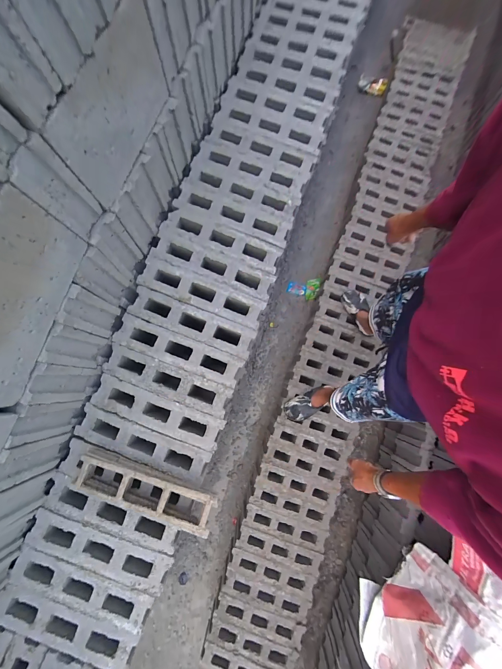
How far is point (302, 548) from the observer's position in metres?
1.222

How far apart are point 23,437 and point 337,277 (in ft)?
4.818

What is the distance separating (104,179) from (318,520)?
1579mm

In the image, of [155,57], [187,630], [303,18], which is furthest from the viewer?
[187,630]

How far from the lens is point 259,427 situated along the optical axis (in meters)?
1.567

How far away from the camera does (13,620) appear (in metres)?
0.692

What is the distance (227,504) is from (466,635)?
1.152 metres

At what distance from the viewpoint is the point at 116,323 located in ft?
2.684

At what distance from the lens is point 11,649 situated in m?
0.684

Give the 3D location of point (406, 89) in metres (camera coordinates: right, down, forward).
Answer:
(1.127, -1.770, 1.834)

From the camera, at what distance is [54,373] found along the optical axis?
0.614 metres

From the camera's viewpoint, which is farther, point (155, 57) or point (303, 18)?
point (303, 18)

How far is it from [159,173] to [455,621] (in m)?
1.473

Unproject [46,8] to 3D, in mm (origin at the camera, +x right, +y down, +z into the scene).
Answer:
(-305, -488, 379)

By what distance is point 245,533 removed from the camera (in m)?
1.210

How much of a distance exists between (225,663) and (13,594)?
3.379ft

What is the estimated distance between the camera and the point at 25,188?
0.441 meters

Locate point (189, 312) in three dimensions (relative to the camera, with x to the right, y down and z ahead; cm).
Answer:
(-19.5, -7.0, 80.0)

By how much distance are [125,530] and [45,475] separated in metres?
0.274

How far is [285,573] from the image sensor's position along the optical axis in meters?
1.199

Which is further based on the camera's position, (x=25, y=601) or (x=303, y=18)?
(x=303, y=18)

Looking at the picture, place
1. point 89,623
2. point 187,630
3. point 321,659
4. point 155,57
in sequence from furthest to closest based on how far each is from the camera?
1. point 187,630
2. point 321,659
3. point 89,623
4. point 155,57

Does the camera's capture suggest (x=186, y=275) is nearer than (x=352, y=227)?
Yes
